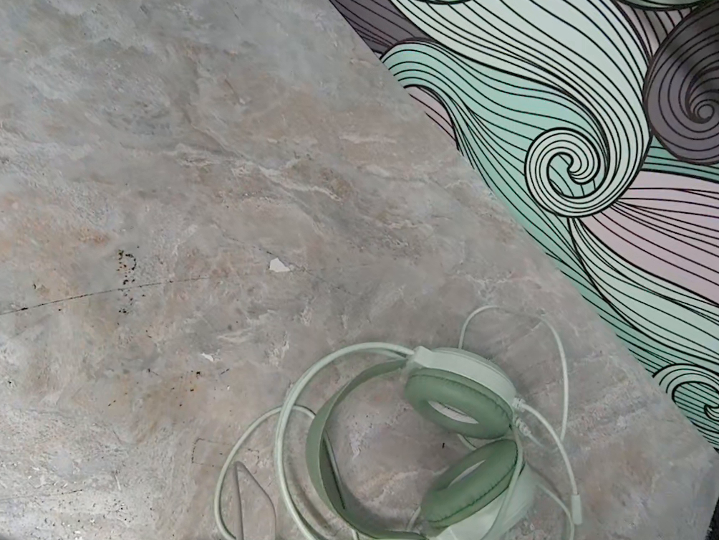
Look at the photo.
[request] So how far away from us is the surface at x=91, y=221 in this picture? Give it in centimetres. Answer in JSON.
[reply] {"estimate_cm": 44}
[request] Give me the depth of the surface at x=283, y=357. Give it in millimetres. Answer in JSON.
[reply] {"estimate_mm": 459}
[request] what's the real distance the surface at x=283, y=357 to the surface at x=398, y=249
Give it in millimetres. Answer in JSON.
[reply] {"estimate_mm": 188}
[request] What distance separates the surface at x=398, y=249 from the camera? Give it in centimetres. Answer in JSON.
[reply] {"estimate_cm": 57}
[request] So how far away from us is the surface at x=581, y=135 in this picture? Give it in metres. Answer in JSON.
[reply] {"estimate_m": 0.59}
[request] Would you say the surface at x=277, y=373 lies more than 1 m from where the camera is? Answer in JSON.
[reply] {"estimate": false}
